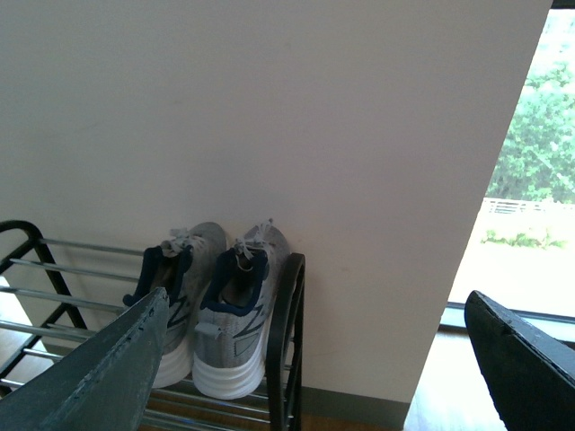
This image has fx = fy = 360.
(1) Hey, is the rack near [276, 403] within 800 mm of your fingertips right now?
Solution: Yes
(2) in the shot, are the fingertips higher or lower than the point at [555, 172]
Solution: Lower
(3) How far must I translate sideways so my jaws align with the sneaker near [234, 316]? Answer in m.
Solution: left by 0.062
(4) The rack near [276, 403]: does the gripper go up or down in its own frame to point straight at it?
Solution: down
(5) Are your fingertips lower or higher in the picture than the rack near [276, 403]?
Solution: Higher
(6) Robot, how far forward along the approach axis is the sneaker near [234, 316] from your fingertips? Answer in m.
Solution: 0.188
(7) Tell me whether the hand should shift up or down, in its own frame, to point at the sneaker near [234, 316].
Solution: down
